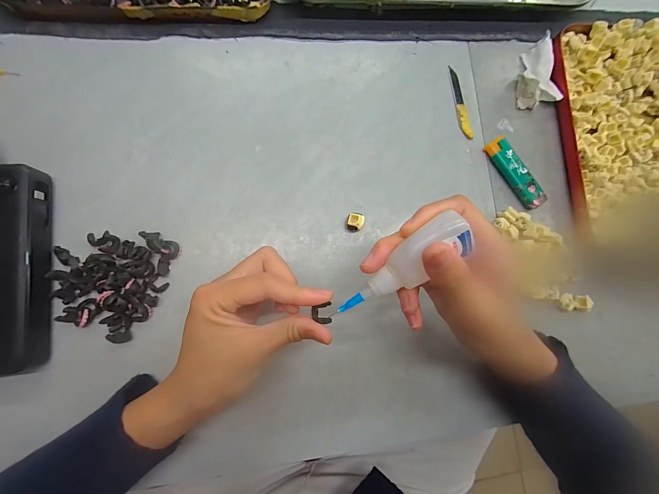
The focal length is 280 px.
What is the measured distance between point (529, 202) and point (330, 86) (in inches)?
9.09

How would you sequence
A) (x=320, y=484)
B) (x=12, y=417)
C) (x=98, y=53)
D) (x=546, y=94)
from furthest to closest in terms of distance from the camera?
(x=320, y=484), (x=546, y=94), (x=98, y=53), (x=12, y=417)

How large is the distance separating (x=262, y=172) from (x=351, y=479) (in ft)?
1.370

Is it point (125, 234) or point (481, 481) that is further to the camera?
point (481, 481)

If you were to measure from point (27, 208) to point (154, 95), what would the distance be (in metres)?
0.138

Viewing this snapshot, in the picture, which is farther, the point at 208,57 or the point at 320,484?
the point at 320,484

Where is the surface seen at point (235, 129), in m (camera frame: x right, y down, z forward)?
(-0.089, -0.112, 0.263)

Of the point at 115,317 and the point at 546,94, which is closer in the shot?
the point at 115,317

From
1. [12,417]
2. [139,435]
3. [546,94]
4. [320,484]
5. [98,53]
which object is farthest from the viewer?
[320,484]

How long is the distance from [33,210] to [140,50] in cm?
17.1

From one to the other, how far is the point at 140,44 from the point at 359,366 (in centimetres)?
36.1

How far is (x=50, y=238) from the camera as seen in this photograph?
22.5 cm

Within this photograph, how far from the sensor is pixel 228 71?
26.9 cm

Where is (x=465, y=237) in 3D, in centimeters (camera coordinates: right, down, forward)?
(7.8, -0.6, 15.8)

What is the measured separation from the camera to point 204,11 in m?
0.260

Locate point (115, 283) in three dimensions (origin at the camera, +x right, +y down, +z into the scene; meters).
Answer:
(-0.171, 0.029, 0.221)

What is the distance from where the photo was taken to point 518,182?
0.276 metres

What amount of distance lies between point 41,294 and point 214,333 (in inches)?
6.16

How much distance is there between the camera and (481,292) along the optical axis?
0.540 feet

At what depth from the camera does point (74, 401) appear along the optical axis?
22.1cm

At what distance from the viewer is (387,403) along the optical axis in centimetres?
24.5

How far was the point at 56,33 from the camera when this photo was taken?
9.93 inches

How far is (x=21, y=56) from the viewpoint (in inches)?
9.68
